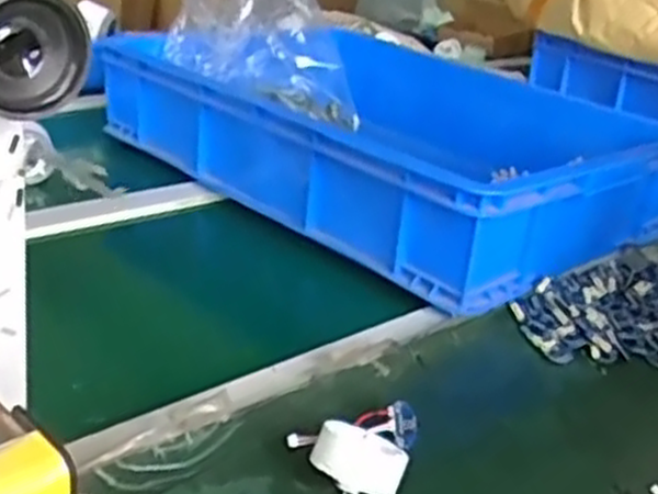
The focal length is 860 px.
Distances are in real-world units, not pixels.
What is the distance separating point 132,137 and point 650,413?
67.1 centimetres

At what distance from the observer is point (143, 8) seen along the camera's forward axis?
8.368ft

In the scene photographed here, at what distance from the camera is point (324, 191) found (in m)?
0.809

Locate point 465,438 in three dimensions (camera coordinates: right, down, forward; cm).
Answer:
(9.1, 12.8, 57.0)

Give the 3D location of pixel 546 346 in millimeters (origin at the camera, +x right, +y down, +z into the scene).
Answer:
(180, 82, 701)

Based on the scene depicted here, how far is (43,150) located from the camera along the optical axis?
0.923 metres

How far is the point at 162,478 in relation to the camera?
501 mm

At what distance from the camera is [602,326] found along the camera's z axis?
73.0 cm

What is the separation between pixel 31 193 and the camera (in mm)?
937

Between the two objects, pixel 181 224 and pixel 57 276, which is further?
pixel 57 276

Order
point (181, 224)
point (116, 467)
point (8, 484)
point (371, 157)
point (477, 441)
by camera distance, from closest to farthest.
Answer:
1. point (8, 484)
2. point (116, 467)
3. point (477, 441)
4. point (371, 157)
5. point (181, 224)

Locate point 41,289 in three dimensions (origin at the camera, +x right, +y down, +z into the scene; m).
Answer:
(-0.381, 0.056, 1.145)

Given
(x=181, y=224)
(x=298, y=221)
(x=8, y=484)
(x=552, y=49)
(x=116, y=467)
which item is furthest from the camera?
(x=552, y=49)

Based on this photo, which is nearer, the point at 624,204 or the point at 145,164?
the point at 624,204

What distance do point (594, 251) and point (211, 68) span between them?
1.653 feet

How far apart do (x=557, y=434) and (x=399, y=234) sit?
0.233m

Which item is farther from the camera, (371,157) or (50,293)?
(50,293)

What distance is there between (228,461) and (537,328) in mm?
314

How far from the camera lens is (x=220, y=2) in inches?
42.87

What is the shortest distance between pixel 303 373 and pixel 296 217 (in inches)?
10.53

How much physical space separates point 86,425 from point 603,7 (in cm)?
100.5

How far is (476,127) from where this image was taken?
119.0 cm

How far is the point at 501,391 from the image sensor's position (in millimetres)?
631
